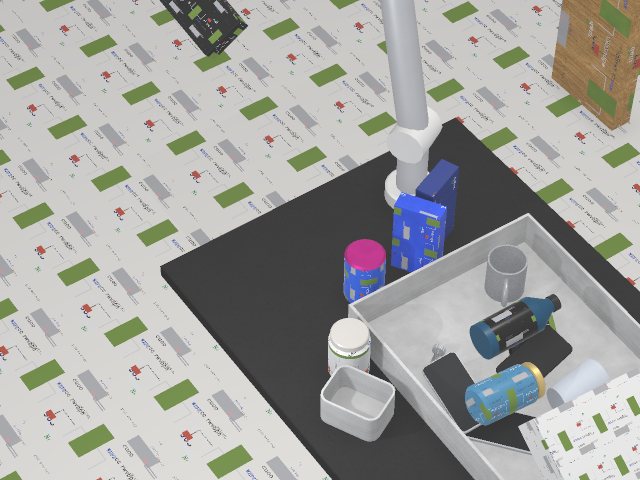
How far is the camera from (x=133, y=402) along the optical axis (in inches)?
153.20

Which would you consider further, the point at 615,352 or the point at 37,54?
the point at 37,54

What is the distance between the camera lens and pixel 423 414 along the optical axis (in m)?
3.092

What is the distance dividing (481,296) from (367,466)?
427 millimetres

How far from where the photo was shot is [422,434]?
10.109ft

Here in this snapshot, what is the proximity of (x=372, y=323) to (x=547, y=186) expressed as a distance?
1.207 meters

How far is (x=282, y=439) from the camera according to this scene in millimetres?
3829

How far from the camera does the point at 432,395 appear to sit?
313.2 centimetres

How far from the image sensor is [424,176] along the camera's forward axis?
338.4 centimetres

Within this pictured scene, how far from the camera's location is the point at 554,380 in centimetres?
315.6

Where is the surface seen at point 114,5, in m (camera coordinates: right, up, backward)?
(-0.540, 0.616, -4.746)

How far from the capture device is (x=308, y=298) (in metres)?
3.279

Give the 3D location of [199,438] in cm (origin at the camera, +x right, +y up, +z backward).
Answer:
(-25.6, -42.1, -383.0)

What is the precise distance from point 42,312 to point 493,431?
4.445 ft

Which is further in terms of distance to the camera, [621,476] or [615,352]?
[615,352]

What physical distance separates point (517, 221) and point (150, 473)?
39.32 inches

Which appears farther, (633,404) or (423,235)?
(423,235)

